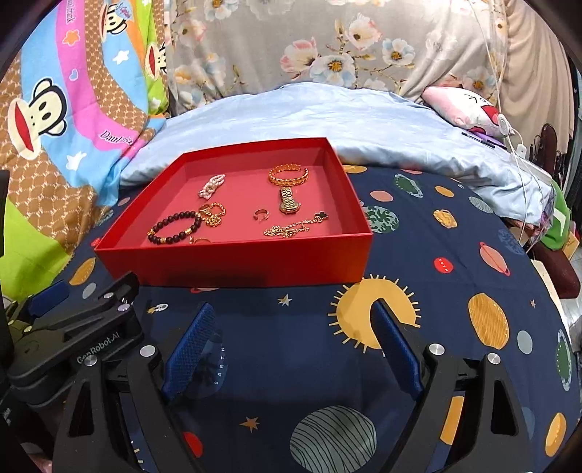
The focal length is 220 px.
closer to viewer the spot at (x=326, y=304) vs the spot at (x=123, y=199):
The spot at (x=326, y=304)
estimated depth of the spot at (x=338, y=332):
143 mm
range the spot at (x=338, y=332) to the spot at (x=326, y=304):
24 mm
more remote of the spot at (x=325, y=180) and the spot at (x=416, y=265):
The spot at (x=325, y=180)
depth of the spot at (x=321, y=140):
320 mm
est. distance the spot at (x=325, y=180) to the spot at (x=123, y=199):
382 mm
